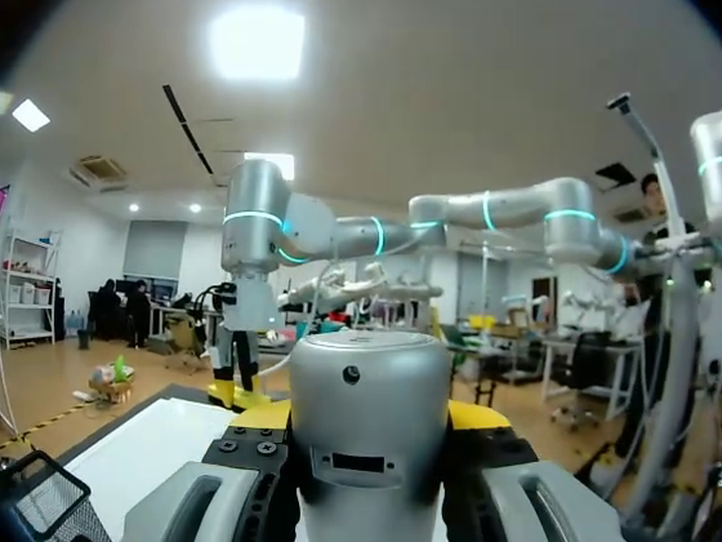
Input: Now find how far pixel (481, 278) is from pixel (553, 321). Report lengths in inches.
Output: ~66.8in
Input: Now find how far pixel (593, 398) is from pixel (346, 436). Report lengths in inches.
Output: ~149.4in
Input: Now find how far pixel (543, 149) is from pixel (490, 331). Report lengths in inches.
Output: ~122.8in
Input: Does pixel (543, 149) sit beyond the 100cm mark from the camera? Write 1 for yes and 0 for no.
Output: 1
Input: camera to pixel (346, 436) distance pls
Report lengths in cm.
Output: ~6.6cm
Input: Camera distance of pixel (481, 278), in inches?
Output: ~185.2in
